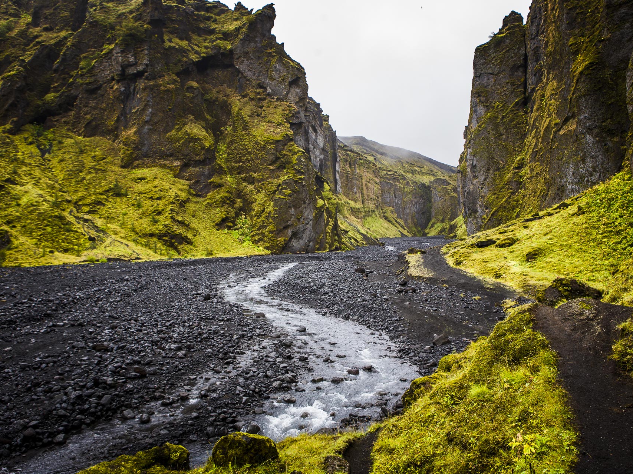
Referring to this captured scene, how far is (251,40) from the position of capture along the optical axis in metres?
72.6

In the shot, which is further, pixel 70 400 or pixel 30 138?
pixel 30 138

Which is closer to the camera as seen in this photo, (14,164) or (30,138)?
(14,164)

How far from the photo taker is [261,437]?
576 cm

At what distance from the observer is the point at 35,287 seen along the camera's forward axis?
18.9 metres

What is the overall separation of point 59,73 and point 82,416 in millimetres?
76700

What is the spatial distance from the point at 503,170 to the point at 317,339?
171 ft

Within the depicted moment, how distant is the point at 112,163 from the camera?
54859mm

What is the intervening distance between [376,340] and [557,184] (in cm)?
3272

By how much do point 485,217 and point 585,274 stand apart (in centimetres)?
3900

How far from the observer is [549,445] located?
169 inches

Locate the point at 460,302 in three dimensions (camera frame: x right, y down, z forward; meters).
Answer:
(9.02, 4.10, 19.16)

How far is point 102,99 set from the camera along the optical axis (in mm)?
59605

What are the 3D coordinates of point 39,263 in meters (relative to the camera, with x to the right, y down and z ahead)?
(-25.68, 2.43, 28.57)

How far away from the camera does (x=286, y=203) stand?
191 ft

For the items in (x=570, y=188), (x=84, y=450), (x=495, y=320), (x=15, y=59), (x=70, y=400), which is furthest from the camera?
(x=15, y=59)

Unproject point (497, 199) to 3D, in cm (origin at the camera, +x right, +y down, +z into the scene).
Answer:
(3078, -637, 5199)

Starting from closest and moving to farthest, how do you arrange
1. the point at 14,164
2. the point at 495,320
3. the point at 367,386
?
the point at 367,386 < the point at 495,320 < the point at 14,164

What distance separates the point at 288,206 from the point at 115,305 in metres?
42.6

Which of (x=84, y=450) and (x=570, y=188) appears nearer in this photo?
(x=84, y=450)

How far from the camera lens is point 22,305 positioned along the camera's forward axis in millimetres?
15104

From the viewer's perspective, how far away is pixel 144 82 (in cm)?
6057

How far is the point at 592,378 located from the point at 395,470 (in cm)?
382
